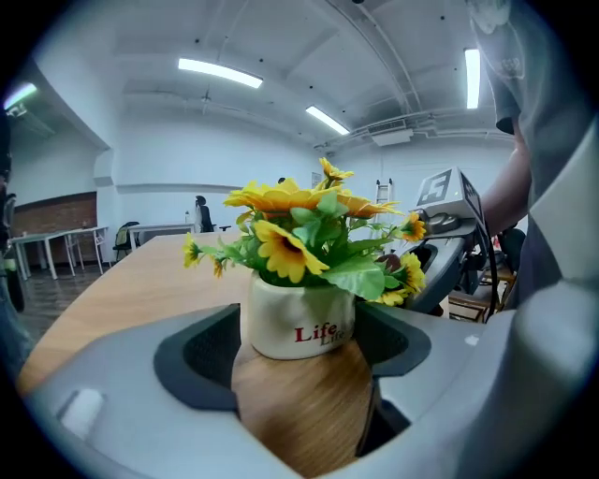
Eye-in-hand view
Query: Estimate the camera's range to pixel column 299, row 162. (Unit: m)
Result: 3.812 m
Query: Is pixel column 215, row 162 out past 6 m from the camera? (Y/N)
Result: N
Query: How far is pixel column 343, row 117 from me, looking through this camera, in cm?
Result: 281.7 cm
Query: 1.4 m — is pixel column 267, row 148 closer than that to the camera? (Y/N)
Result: N
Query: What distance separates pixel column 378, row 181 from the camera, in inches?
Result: 135.6 in
